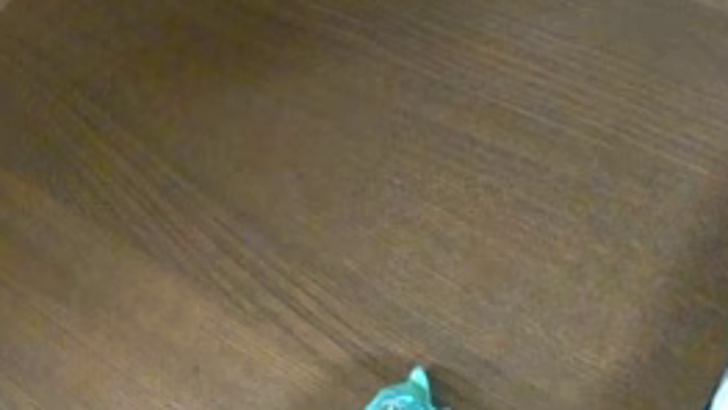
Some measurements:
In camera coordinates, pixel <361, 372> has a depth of 44.9 cm.
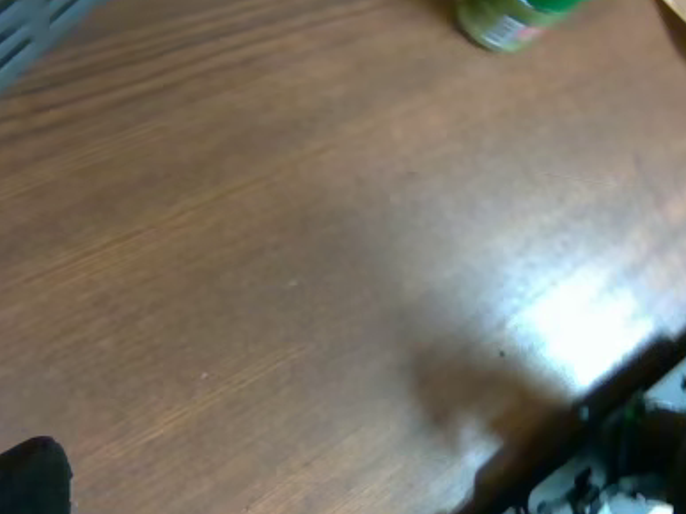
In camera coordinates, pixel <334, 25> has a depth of 37.5 cm.
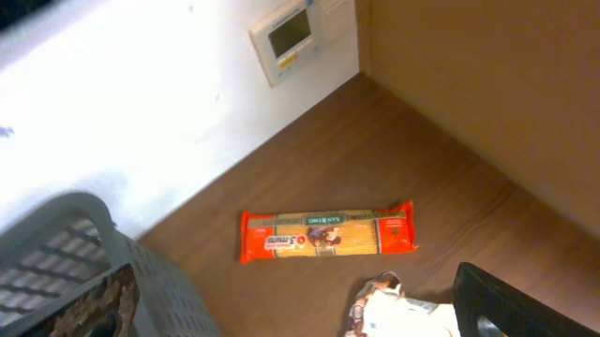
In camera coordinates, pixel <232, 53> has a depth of 48.3 cm.
